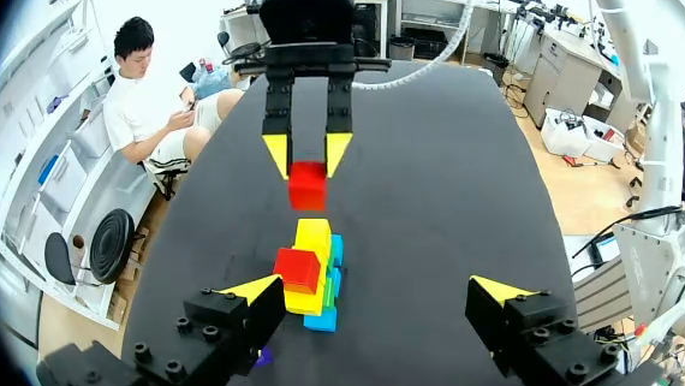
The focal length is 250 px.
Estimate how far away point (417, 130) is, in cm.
47.3
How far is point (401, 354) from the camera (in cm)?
23.8
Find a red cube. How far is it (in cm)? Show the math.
Position in the image: (308, 174)
Edge pixels: (305, 209), (308, 162)
Size in pixels = sqrt((308 - 305)^2 + (209 - 162)^2) = 47 px
Real size ≈ 4.1 cm
Distance = focal length * real size / size in pixels = 250 * 4.1 / 47 = 21.8 cm
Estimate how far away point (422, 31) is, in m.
2.46
